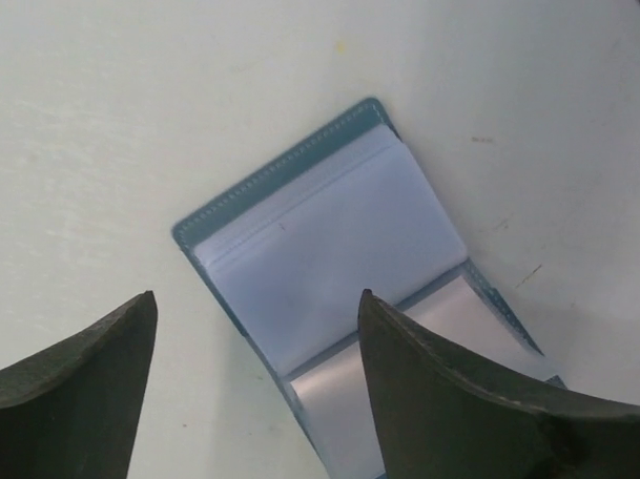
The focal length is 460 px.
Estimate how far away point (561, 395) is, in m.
0.074
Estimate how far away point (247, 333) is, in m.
0.204
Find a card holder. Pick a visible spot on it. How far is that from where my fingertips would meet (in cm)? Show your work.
Where the fingertips would meet: pixel (255, 303), depth ≈ 14.9 cm
Card holder: pixel (329, 228), depth ≈ 18.7 cm
Forward = object depth − fingertip depth = 18.7 − 14.9 = 3.8 cm
Right of the fingertips ≈ 3.0 cm
Down from the fingertips ≈ -2.7 cm
Straight-line distance = √(forward² + right² + down²) = √(3.8² + 3.0² + (-2.7)²) = 5.5 cm
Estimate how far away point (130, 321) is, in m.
0.121
